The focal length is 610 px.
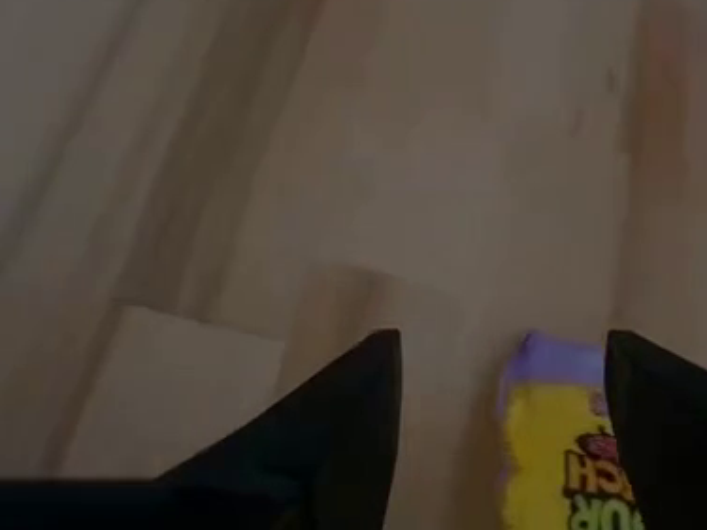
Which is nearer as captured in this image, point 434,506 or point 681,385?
point 681,385

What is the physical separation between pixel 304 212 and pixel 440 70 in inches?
2.61

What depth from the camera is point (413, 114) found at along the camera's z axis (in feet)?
0.627

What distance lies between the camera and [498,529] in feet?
0.527

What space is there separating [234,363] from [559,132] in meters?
0.124

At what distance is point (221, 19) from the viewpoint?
19.2cm

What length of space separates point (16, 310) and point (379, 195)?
9.7cm

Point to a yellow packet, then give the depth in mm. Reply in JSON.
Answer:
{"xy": [574, 485], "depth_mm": 147}

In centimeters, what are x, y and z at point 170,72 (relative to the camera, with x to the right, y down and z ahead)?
(-5.2, -5.5, 18.5)

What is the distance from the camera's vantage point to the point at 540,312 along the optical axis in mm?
178

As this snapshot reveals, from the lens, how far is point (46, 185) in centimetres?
17.2

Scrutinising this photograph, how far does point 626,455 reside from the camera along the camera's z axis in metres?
0.091

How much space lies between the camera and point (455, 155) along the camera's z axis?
189 mm

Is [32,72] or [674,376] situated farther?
[32,72]

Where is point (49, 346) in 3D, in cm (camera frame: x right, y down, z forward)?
(-7.3, 2.0, 16.2)

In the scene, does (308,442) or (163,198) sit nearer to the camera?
(308,442)

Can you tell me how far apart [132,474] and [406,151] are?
11.3 cm

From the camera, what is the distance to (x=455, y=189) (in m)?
0.186
